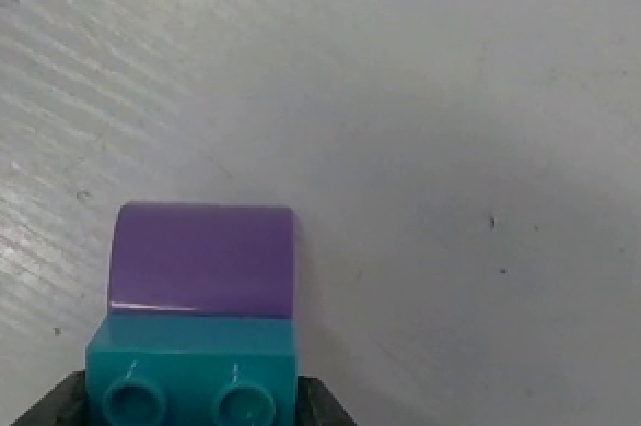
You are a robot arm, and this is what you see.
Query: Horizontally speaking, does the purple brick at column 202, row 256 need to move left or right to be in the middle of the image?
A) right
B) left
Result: A)
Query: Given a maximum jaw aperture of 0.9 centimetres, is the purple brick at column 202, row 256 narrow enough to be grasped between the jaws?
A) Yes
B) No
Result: B)
